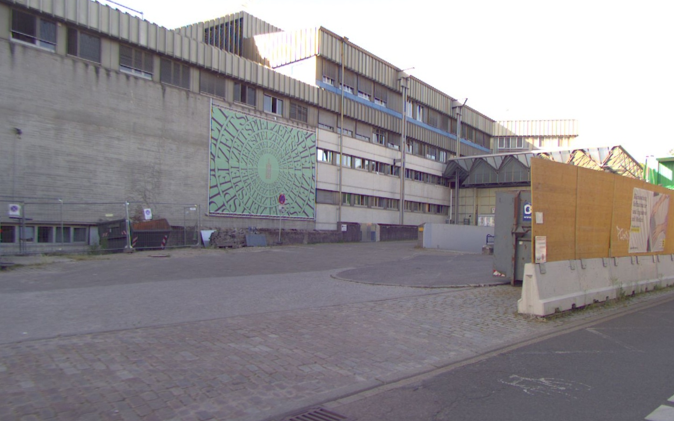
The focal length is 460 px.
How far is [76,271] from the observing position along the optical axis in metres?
12.0

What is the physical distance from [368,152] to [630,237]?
93.8 feet

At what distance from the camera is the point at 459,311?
9005 millimetres

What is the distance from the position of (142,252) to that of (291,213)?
15.2 metres

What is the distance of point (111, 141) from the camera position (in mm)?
22802

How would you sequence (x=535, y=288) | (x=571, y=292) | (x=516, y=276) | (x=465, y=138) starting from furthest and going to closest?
(x=465, y=138), (x=516, y=276), (x=571, y=292), (x=535, y=288)

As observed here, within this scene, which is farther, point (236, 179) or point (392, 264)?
point (236, 179)

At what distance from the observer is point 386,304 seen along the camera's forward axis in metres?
9.26

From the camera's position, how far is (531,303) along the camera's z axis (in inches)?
360

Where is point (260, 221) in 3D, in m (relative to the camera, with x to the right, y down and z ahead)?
(-5.01, 0.70, 30.37)

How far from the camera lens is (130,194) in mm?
23502

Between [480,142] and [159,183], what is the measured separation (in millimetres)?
44994

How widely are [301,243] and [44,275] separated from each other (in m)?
18.1

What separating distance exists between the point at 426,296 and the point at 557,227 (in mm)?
3069

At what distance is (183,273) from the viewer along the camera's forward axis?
12786 millimetres

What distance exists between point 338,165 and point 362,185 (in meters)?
3.50

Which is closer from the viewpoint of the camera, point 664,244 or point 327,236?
point 664,244

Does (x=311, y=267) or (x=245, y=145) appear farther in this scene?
(x=245, y=145)

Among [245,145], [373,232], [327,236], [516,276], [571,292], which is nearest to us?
[571,292]

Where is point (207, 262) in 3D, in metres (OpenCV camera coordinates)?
(-4.45, 1.72, 15.67)

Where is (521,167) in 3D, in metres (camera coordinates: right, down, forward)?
(17.80, -3.97, 45.80)

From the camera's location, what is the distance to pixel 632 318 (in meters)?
9.01

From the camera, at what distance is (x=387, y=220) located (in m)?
42.2
